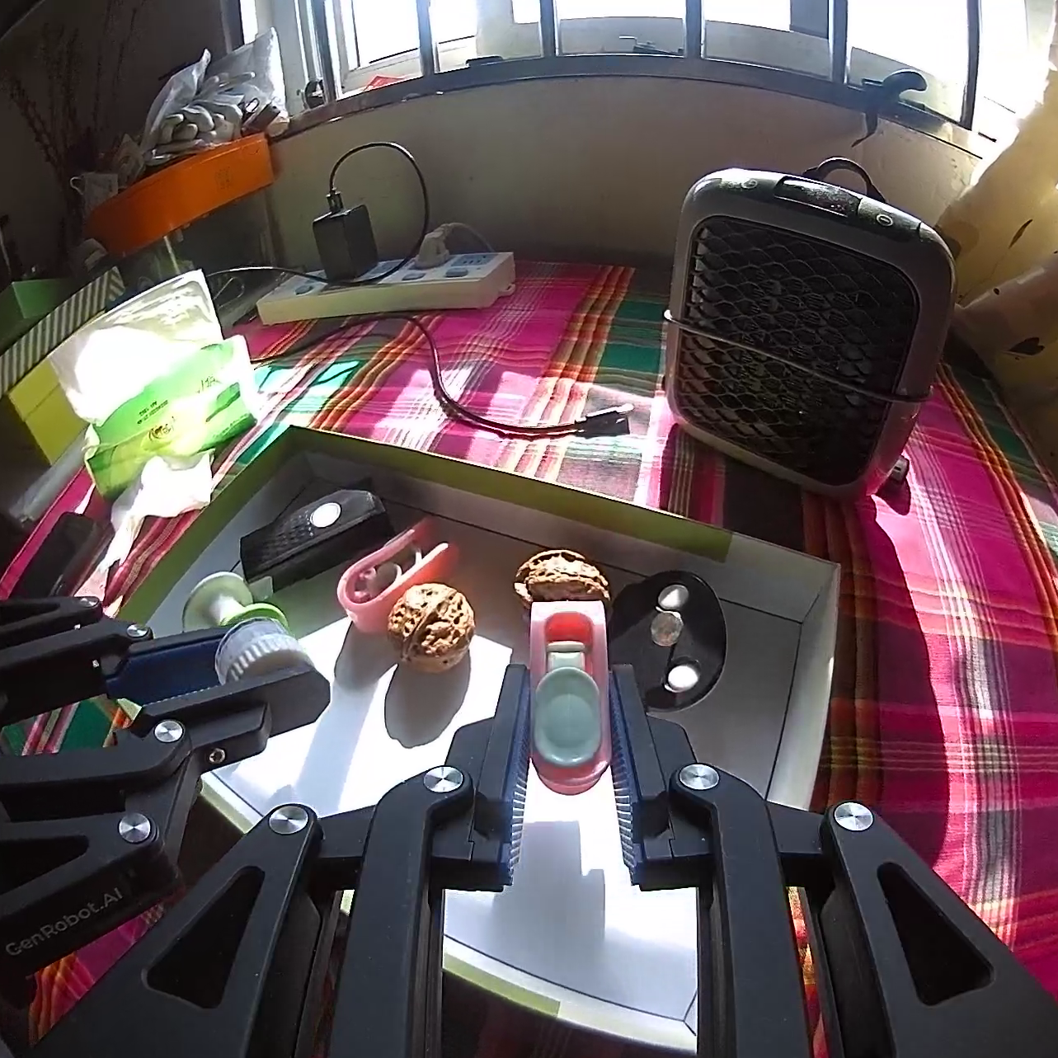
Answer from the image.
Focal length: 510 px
Which of these is closer to the viewer: the black oval holder or the pink clip at x=568, y=634?
=> pink clip
How far is the power strip from me, looking through this camera in cm? Digits only.
=> 34.5
How far are the pink clip at x=568, y=634 and the black oval holder at x=701, y=646 from each other in cm? Digits only.
=> 4.7
Do you know how wide the pink clip at x=568, y=634 is in cm? Digits only.
=> 1.7
